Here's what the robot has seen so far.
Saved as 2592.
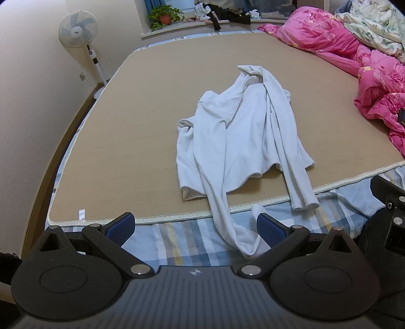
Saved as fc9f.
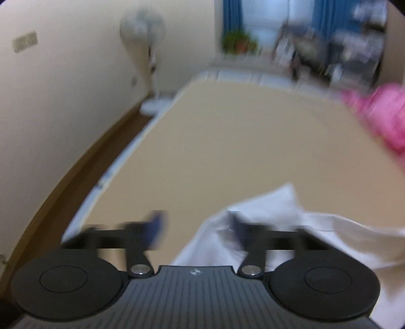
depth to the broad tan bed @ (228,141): 71 centimetres
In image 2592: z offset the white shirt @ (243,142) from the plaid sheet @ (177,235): 10 centimetres
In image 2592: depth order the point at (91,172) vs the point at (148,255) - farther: the point at (91,172)
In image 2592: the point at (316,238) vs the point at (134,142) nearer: the point at (316,238)
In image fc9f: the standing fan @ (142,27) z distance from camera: 128 centimetres
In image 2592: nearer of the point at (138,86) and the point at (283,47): the point at (138,86)
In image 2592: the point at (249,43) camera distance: 107 centimetres
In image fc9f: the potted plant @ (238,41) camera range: 180 centimetres
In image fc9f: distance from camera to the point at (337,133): 78 centimetres
